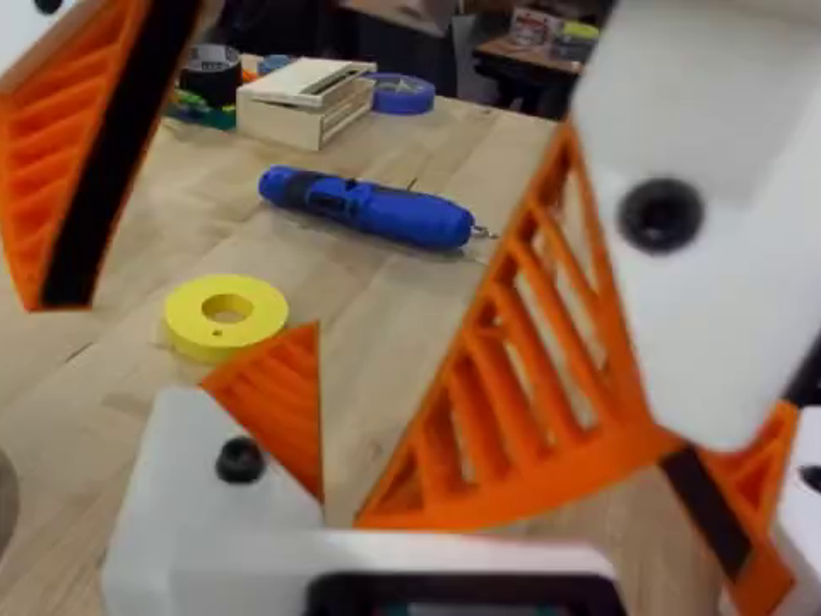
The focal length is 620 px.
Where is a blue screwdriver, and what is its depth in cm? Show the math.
Location: (418, 219)
Edge pixels: (261, 179), (478, 234)
Size in pixels = sqrt((478 - 261)**2 + (234 - 179)**2) = 224 px
Actual size ~ 21.1 cm
Depth = focal length * actual size / size in pixels = 620 * 21.1 / 224 = 58.4 cm
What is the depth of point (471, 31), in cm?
187.4
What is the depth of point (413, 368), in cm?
43.2
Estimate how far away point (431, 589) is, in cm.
8.1
